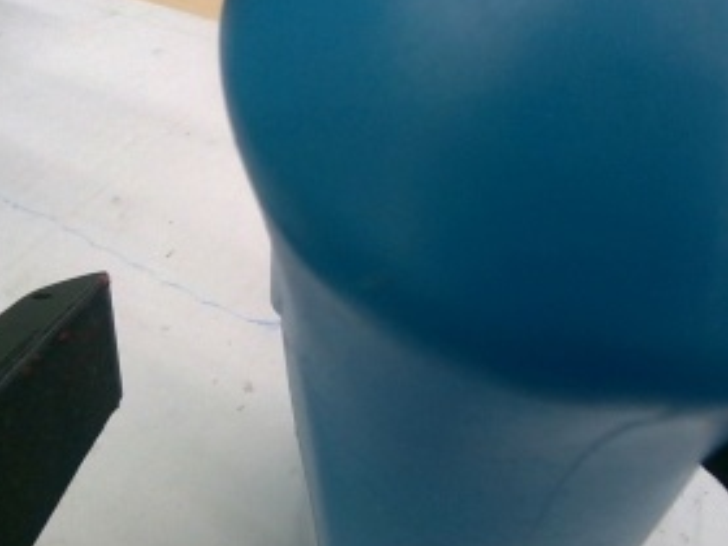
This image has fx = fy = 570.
How far from the camera would you say the spot at x=248, y=313 is? A rough figure will do.
~22cm
Now determine: the spot at x=159, y=50 or the spot at x=89, y=193, which is farther from the camera?
The spot at x=159, y=50
If you measured straight from the spot at x=35, y=391 to the spot at x=172, y=100 with a ruler, what would you get? A rough figure will do.
~29cm
Need the closer of the spot at x=110, y=136 and the spot at x=35, y=391 to the camera.
The spot at x=35, y=391
Tell me the distance from the camera to the spot at x=172, y=100. A rough figure will do.
~32cm
Estimate the distance that separates the spot at x=89, y=193 and the spot at x=110, y=136. A rough figure will do.
~5cm
What distance is there between the spot at x=159, y=50 and the spot at x=3, y=492? A rough figure will do.
~36cm
